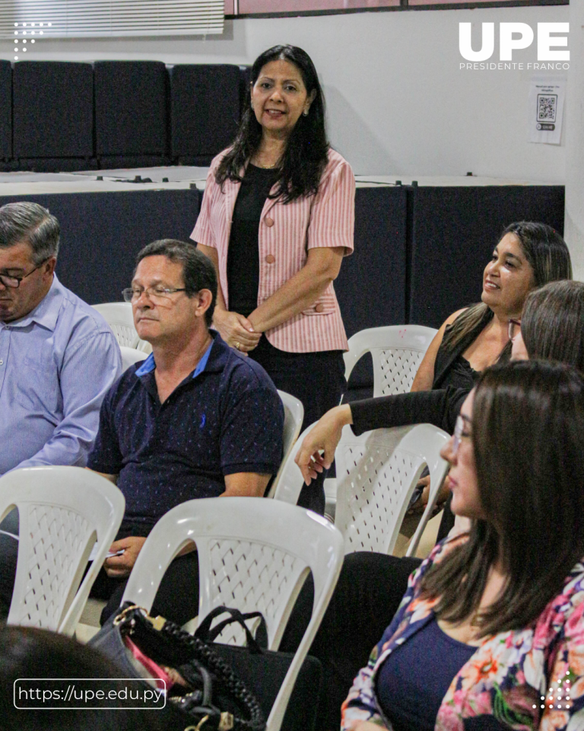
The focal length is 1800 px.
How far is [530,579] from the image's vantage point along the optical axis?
7.87 feet

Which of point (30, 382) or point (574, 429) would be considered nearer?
point (574, 429)

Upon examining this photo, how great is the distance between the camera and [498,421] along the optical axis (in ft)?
7.84

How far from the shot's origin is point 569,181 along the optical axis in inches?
325

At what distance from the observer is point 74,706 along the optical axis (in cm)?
109

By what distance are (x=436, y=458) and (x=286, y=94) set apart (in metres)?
1.47

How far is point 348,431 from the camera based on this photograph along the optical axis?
4437 millimetres

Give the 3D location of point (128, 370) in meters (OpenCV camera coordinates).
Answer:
(-0.41, 0.01, 4.46)

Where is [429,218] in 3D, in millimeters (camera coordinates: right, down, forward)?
(628, -670, 8219)

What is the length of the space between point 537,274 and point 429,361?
483 millimetres

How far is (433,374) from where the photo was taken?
203 inches

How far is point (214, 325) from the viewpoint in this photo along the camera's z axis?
5242mm

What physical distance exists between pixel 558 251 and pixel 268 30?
7.87 meters

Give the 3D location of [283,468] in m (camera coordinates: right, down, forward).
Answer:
(-0.02, 0.24, 4.24)

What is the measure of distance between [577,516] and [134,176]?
7811mm

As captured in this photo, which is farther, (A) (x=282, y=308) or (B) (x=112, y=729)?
(A) (x=282, y=308)

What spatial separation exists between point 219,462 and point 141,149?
8095 millimetres

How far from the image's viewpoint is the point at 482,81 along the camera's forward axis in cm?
1023

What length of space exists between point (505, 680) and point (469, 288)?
6.23 meters

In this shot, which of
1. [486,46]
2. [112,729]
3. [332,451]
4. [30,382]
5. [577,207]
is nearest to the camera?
[112,729]

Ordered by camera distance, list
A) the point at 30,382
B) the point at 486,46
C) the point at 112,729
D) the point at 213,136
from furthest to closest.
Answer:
1. the point at 213,136
2. the point at 486,46
3. the point at 30,382
4. the point at 112,729

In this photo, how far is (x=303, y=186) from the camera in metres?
5.05

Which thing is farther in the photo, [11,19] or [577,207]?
[11,19]
